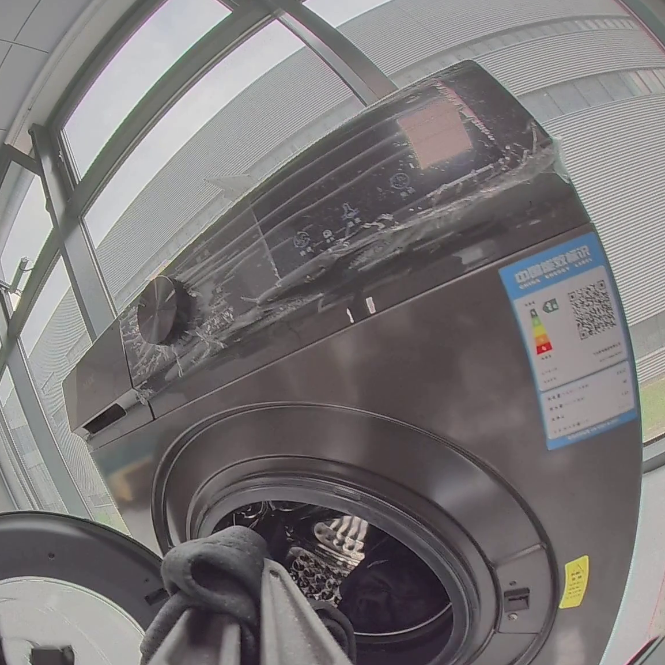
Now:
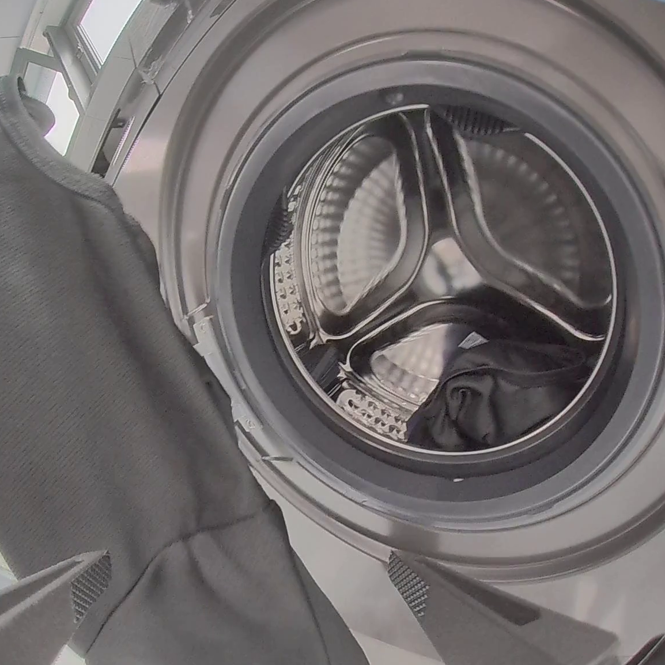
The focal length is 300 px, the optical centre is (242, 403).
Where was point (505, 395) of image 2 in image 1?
[395, 604]
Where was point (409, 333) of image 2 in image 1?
[341, 515]
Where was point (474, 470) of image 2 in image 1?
[376, 647]
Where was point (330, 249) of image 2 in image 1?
hidden
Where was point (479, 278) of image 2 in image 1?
hidden
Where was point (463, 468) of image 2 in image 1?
[369, 645]
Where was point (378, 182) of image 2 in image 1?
hidden
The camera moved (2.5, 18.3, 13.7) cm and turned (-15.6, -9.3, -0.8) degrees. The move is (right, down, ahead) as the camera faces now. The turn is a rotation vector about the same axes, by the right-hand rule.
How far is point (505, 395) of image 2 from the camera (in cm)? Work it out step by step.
In image 1: (395, 604)
Lens distortion: too large to triangulate
Depth by eye ≈ 21.0 cm
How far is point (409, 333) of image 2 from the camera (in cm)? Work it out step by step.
In image 1: (341, 515)
Lens distortion: too large to triangulate
Depth by eye ≈ 43.0 cm
